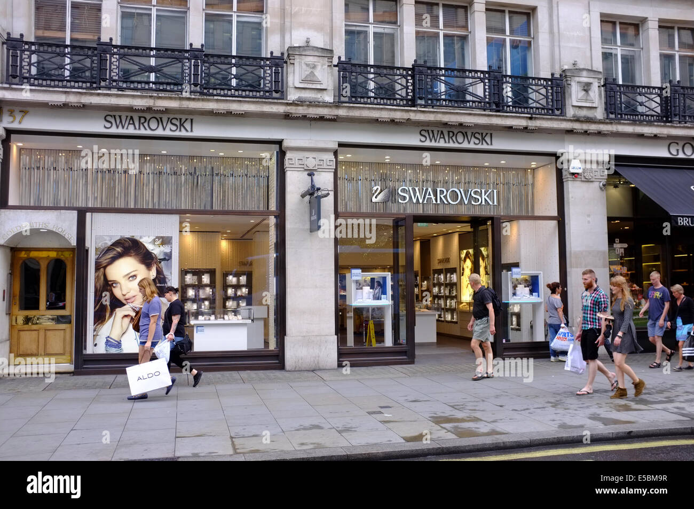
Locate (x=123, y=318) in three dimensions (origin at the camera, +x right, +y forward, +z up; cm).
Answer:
(-471, 1245, -134)

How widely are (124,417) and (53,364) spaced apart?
5.15m

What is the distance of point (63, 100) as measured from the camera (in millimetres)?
12000

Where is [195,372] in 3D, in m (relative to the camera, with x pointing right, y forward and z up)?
(-2.84, 11.05, -2.21)

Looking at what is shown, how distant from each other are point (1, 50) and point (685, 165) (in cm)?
1680

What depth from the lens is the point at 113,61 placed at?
41.4 feet

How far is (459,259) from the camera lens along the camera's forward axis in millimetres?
18750

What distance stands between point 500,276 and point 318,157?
546 cm

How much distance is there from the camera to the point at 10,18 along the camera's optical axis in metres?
12.3

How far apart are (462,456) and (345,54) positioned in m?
10.4

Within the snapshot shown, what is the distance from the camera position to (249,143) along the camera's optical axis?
44.2 feet

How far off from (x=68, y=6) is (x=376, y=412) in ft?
36.0

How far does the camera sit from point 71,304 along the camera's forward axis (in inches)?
506

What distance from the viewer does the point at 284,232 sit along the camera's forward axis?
43.7 feet

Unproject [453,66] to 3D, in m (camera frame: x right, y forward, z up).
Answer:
(2.72, 15.05, 4.79)

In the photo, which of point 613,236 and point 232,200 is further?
point 613,236

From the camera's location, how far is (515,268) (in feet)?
49.3

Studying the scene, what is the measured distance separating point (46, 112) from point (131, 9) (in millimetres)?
3077

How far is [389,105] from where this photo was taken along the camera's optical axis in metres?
13.7
